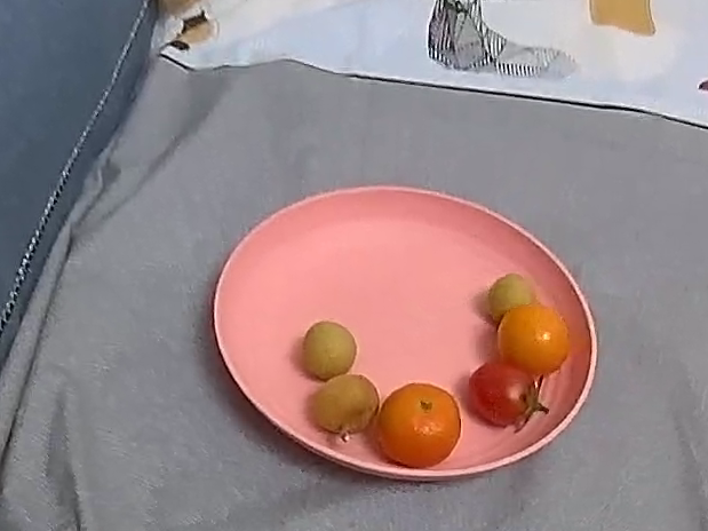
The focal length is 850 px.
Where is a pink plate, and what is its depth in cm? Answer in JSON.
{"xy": [398, 264], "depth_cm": 47.6}
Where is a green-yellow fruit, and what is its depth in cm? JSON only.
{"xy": [328, 353], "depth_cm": 42.2}
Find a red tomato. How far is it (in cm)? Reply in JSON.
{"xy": [507, 394], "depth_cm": 40.0}
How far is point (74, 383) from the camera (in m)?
0.425
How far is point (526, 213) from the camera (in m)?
0.515
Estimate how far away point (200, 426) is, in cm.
41.4
